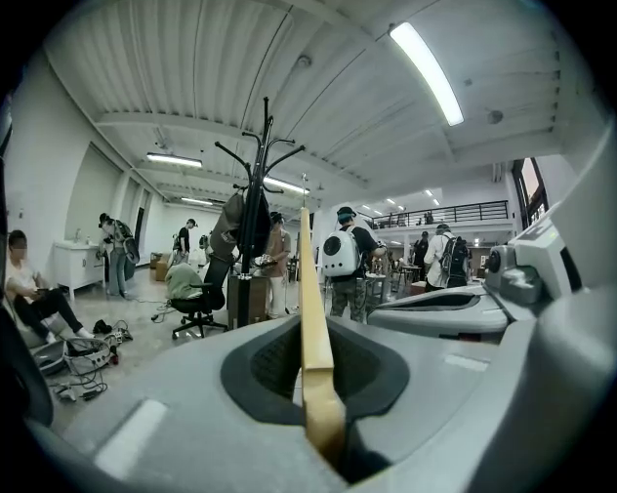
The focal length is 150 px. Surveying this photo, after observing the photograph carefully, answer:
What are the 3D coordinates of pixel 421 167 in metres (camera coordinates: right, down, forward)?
(2.198, -1.547, 2.250)

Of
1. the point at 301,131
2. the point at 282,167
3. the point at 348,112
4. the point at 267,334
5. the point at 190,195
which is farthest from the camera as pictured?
the point at 190,195

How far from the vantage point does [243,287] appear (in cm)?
55.4

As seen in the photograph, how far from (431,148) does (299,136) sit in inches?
86.90

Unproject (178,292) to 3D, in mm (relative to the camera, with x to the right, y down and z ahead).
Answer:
(-1462, 517, 1304)

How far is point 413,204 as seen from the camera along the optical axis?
12.306ft

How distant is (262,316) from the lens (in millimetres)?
1858

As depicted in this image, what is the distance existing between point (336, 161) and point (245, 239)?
2.863 m

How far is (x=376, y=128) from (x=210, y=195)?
16.999 feet

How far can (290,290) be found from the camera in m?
4.122

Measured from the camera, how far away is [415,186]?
2.986 meters

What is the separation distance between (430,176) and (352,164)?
67.14 inches

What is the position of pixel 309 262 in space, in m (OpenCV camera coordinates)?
(0.001, 0.015, 0.138)

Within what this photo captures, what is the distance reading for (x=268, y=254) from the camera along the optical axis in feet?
6.739

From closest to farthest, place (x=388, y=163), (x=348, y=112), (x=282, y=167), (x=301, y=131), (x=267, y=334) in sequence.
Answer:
(x=267, y=334) < (x=348, y=112) < (x=301, y=131) < (x=388, y=163) < (x=282, y=167)

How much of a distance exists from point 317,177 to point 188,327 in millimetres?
3674

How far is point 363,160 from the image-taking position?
8.117 feet

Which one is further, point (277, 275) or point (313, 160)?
point (313, 160)

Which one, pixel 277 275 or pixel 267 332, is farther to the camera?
pixel 277 275

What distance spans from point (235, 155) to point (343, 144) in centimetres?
232.8

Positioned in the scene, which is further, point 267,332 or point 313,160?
point 313,160

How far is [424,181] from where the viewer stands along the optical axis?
8.691 ft

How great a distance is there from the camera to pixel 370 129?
1736 millimetres
